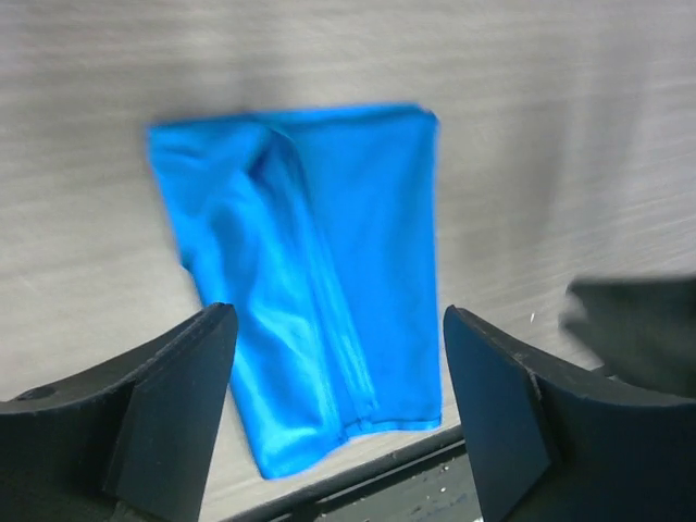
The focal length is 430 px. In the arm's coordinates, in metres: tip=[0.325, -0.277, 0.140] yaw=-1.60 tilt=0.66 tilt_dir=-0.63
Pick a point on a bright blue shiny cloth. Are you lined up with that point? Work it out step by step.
Bright blue shiny cloth: at (300, 211)
Going straight down, the gripper lands at: (261, 233)
Error right in the image ≈ 0.026 m
Error up in the image ≈ 0.010 m
Image right, in the arm's axes = (cos(yaw), sin(yaw)) = (cos(-1.60), sin(-1.60)) = (-0.029, -1.000)
Image up, in the arm's axes = (-sin(yaw), cos(yaw)) = (1.000, -0.029)
Move = error right × image right + error up × image up = 0.026 × (-0.029, -1.000) + 0.010 × (1.000, -0.029) = (0.009, -0.026) m
Goal = tip + move = (0.325, -0.277) + (0.009, -0.026) = (0.334, -0.303) m
Length of the move = √(0.009² + (-0.026)²) = 0.028 m
Lined up (within 0.02 m)? 0.028 ≥ 0.02, so no
